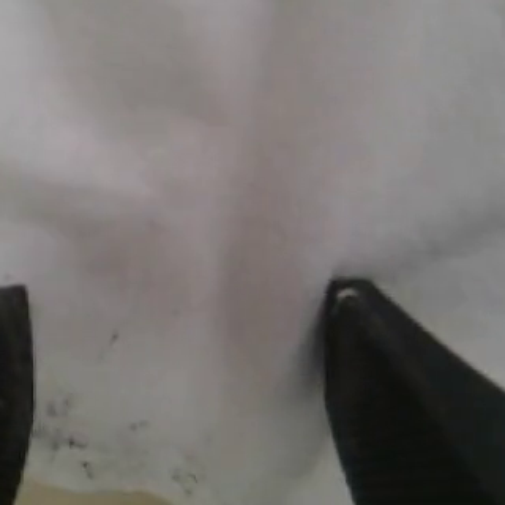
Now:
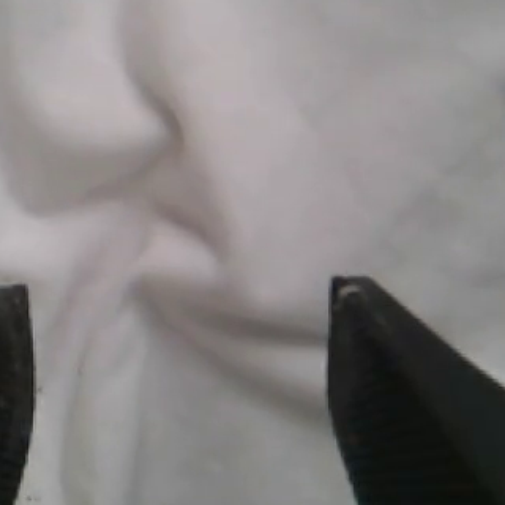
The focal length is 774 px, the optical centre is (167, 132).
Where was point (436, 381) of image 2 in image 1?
on the gripper
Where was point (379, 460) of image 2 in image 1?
on the gripper
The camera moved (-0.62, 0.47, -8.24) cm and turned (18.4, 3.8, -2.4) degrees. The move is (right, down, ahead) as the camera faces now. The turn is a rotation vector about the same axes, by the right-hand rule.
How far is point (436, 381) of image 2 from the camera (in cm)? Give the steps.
Match in image 1: it moves with the camera, so can't triangulate
Depth ≈ 8.5 cm
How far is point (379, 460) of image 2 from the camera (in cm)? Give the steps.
Match in image 1: it moves with the camera, so can't triangulate
Depth ≈ 9.5 cm
